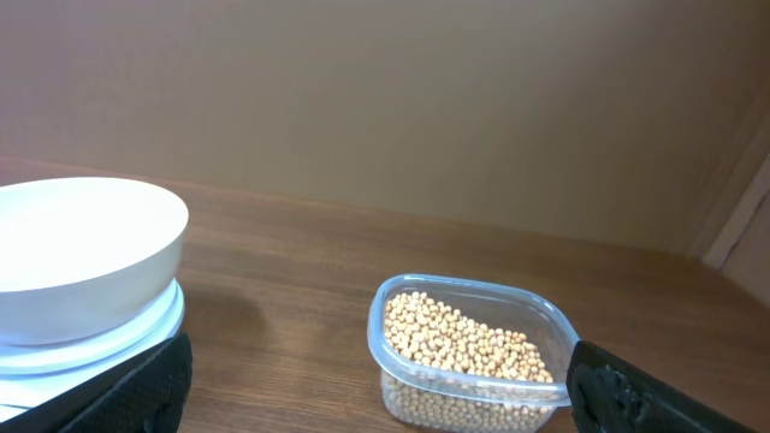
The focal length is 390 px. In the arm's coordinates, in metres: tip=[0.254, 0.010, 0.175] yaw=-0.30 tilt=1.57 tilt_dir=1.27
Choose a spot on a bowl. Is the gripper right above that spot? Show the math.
Bowl: pixel (92, 229)
Spot straight below the gripper: below the picture
Offset right in the picture ~ -0.253 m
Offset up in the picture ~ 0.242 m
Picture right, in the arm's axes = (cos(yaw), sin(yaw)) = (cos(-0.30), sin(-0.30)) = (0.955, -0.296)
Picture up, in the arm's axes = (-sin(yaw), cos(yaw)) = (0.296, 0.955)
Move = offset right * picture right + offset up * picture up = -0.253 * (0.955, -0.296) + 0.242 * (0.296, 0.955) = (-0.170, 0.306) m
Target = tip + move = (0.254, 0.010) + (-0.170, 0.306) = (0.084, 0.316) m
Distance to move = sqrt((-0.170)**2 + 0.306**2) = 0.350 m
Lined up (within 0.02 m)? 0.350 >= 0.02, so no
